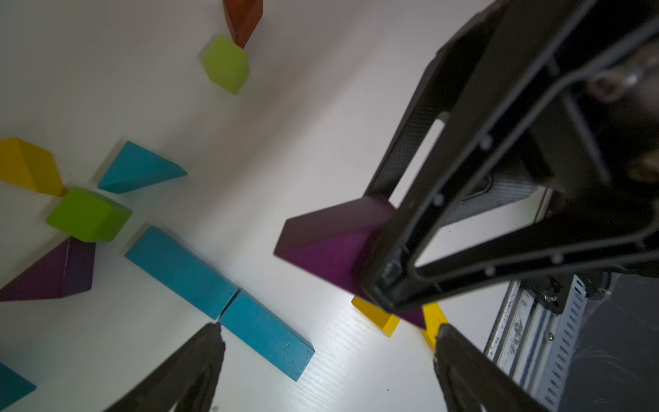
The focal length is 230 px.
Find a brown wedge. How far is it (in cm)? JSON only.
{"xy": [244, 18], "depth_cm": 22.8}
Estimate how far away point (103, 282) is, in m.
0.194
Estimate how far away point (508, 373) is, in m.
0.287
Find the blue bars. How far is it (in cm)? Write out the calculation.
Position in the image: (221, 303)
Edges: (137, 239), (227, 304)
Apparent size = √((227 − 137)² + (304 − 239)²) = 111 px
Actual size ≈ 9.0 cm
Depth = focal length × actual size / apparent size = 230 × 9.0 / 111 = 18.6 cm
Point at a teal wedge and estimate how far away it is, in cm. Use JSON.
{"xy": [138, 169], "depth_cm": 18.6}
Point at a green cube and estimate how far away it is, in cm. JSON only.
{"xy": [227, 64], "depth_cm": 21.6}
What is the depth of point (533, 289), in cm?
30.4
